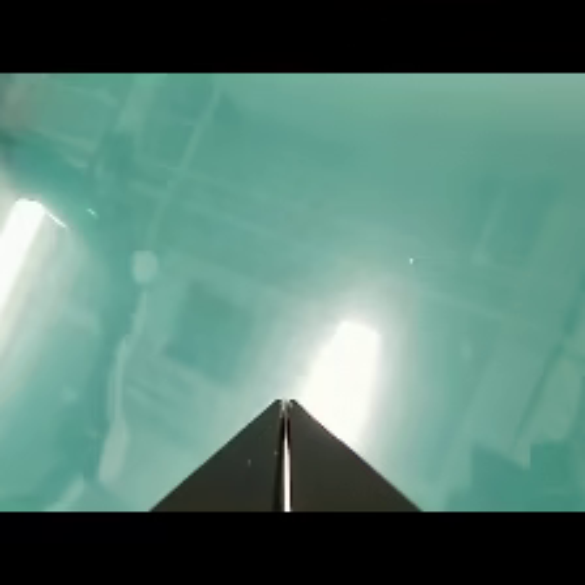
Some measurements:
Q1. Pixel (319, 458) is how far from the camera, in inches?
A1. 5 inches

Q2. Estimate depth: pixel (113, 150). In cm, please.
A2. 47 centimetres

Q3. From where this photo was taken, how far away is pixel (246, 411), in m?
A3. 0.39 metres

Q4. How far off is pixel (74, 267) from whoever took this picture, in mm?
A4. 465 millimetres

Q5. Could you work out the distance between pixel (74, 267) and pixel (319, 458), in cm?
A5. 38 centimetres

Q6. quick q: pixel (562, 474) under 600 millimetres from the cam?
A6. yes

